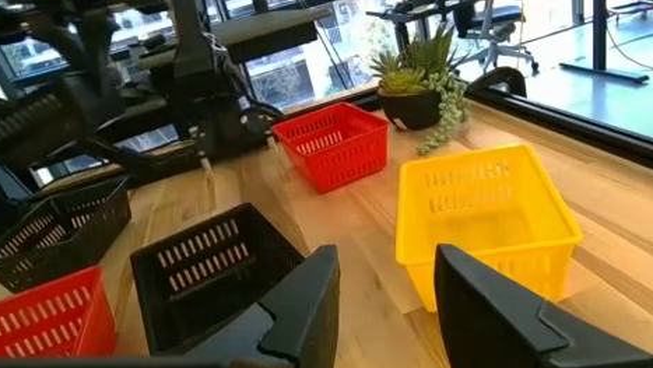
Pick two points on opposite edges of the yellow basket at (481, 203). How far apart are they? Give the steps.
True size ≈ 11.2 cm
Edges: (395, 235), (573, 218)
Size in pixels = sqrt((573 - 395)^2 + (235 - 218)^2) = 179 px
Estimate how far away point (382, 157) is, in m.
0.536
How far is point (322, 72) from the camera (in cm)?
333.5
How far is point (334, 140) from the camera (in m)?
0.640
